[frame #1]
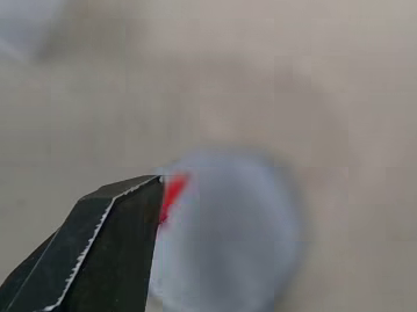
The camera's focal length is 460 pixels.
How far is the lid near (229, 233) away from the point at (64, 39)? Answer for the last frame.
Approximately 8.0 centimetres.
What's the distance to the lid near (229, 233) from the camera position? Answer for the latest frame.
Approximately 13.0 centimetres.
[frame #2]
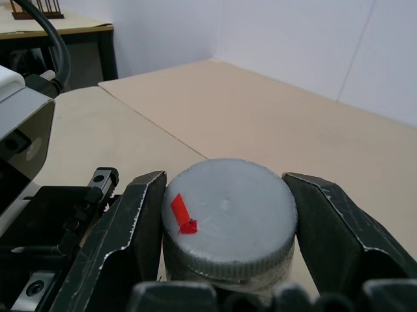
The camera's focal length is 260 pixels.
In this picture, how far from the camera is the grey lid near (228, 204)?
Approximately 8.8 centimetres.
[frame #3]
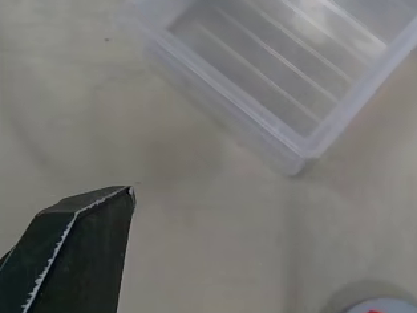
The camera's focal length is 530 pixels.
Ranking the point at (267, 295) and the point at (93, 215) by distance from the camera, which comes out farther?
The point at (267, 295).
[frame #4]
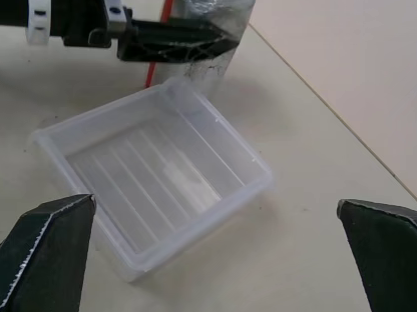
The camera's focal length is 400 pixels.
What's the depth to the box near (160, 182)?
Approximately 24.9 centimetres.
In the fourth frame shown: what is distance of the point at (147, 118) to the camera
Approximately 27.5 centimetres.
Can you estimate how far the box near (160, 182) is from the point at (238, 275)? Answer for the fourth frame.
Approximately 7.4 centimetres.
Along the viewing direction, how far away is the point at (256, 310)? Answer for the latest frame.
Approximately 21.8 centimetres.
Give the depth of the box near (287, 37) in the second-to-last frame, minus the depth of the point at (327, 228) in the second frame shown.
17.0 centimetres.
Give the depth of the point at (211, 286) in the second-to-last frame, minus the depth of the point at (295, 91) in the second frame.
-43.4 centimetres.
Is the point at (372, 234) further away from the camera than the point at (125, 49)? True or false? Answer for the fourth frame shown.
False.
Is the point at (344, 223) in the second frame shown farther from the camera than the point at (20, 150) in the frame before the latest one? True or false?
False.
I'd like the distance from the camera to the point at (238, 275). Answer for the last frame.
Approximately 22.8 centimetres.
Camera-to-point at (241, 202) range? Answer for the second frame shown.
Approximately 8.9 centimetres.
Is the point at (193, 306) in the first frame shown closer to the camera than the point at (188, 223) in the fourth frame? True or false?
True.
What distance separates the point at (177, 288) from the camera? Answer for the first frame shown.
Approximately 12.7 centimetres.
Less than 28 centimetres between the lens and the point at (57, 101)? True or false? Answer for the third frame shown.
True.
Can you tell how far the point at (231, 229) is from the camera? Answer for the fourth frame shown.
Approximately 24.4 centimetres.
